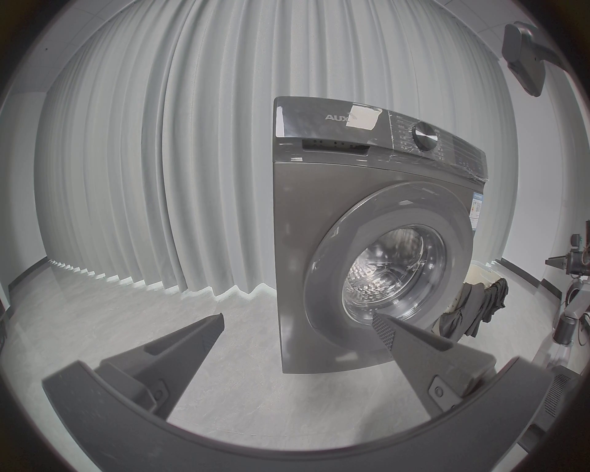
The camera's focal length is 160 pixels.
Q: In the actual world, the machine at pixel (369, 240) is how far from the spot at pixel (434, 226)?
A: Roughly 0.168 metres.
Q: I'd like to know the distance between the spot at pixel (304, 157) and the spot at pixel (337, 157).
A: ~0.058 metres
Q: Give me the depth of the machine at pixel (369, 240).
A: Depth: 0.296 metres.
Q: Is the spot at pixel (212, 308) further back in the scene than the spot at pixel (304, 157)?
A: yes
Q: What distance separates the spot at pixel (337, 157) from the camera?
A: Roughly 0.257 metres.
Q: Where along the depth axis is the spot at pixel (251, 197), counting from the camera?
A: It's about 0.805 metres away.
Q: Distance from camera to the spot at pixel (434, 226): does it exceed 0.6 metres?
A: no
